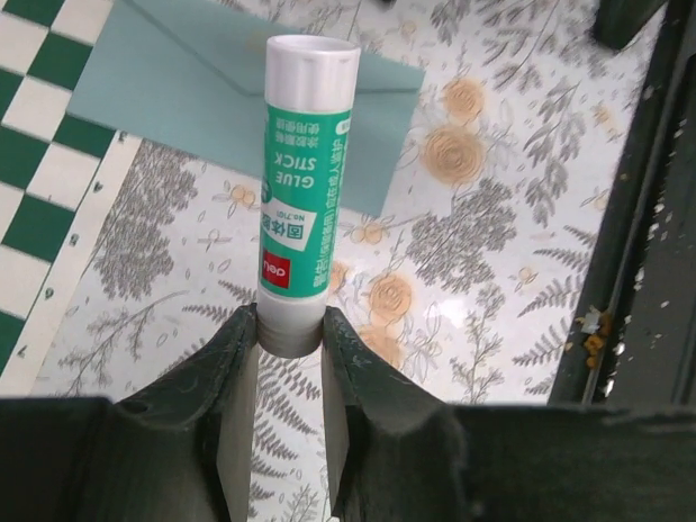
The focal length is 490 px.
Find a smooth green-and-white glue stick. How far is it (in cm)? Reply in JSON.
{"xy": [313, 61], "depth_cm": 9.4}
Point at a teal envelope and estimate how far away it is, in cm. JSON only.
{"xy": [170, 86], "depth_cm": 32.4}
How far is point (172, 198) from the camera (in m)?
0.314
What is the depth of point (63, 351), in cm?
29.6
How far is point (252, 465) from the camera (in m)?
0.289
